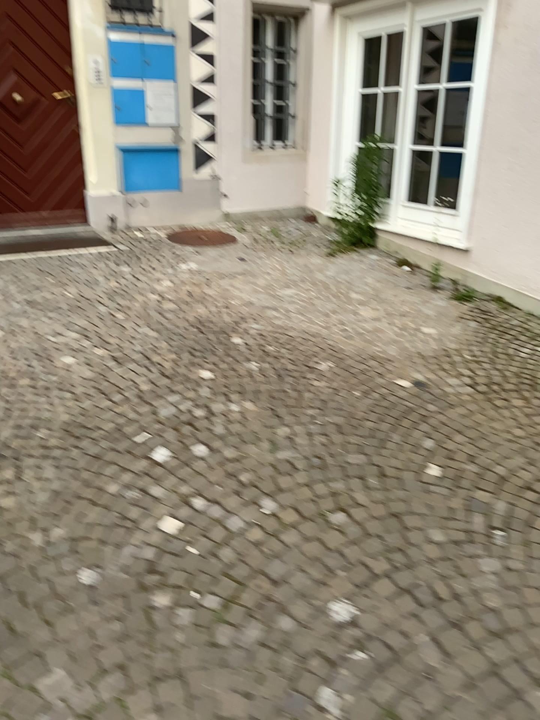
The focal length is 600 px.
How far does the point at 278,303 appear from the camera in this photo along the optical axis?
4.25 meters

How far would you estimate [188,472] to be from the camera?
8.17 feet

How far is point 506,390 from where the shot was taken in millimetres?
3250

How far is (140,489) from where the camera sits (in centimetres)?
238

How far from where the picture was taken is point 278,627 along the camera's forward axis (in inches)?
71.8

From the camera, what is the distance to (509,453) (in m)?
2.73

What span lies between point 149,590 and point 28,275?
3.29 metres

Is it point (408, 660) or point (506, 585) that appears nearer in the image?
point (408, 660)

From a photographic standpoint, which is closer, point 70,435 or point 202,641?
point 202,641

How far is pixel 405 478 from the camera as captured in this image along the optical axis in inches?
99.3

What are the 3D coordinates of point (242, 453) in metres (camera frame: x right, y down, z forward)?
(-0.13, 0.41, 2.62)

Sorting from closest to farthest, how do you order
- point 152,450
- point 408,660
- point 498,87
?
point 408,660 < point 152,450 < point 498,87

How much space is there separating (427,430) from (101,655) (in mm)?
1760

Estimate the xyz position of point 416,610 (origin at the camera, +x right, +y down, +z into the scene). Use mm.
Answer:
(457, 795, 1896)

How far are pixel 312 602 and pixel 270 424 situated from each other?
1039 mm

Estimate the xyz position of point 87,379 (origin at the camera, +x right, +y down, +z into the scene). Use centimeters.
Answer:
(-96, 11, 313)

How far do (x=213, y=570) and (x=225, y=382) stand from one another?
4.26 feet

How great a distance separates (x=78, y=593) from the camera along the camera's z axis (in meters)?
1.91

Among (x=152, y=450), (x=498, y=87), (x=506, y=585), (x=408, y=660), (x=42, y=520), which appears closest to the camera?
(x=408, y=660)

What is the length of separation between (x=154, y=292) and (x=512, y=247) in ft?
8.49

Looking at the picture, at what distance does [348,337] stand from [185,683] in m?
2.48

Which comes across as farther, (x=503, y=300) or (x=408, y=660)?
(x=503, y=300)

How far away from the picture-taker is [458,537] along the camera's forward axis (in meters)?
2.20
